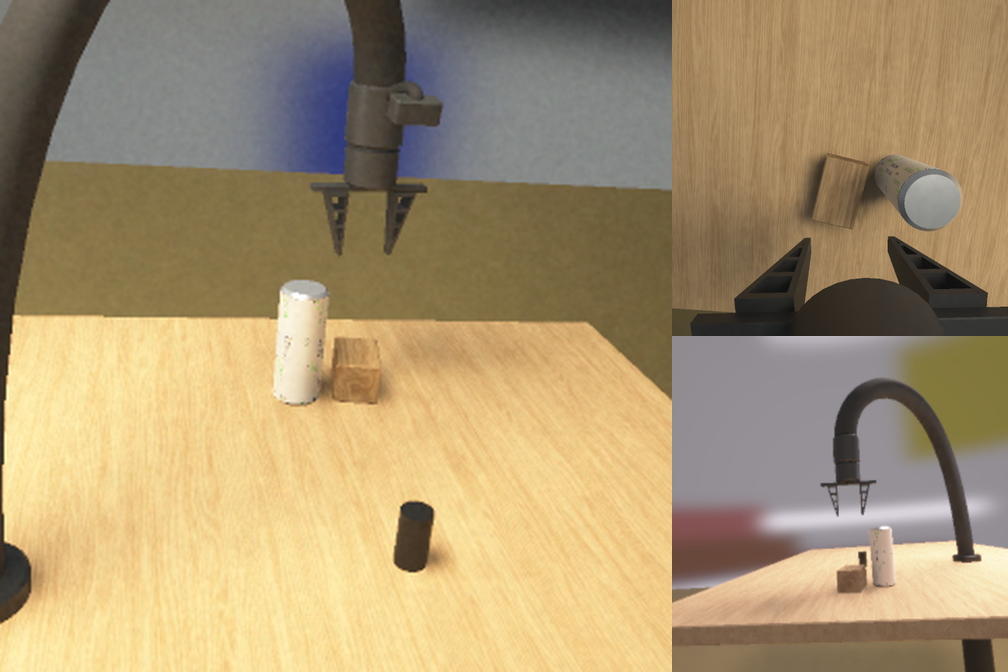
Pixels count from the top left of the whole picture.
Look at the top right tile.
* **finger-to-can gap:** 7 centimeters
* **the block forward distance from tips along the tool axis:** 12 centimeters
